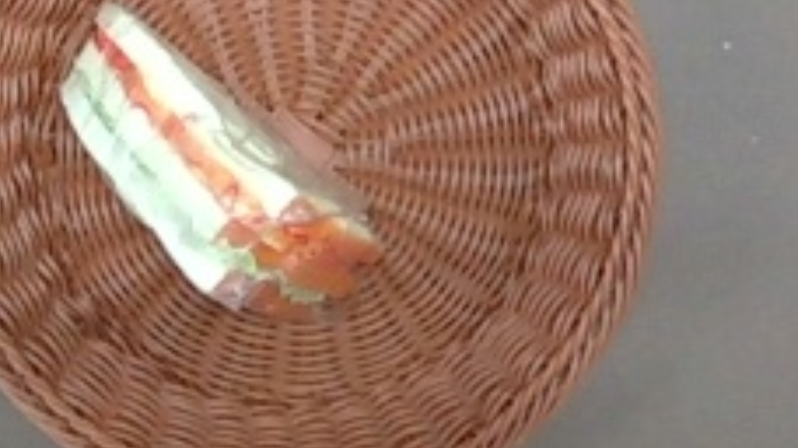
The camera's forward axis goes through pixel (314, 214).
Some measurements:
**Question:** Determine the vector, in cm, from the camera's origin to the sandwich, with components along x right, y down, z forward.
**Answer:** (-3.7, -1.8, 48.1)

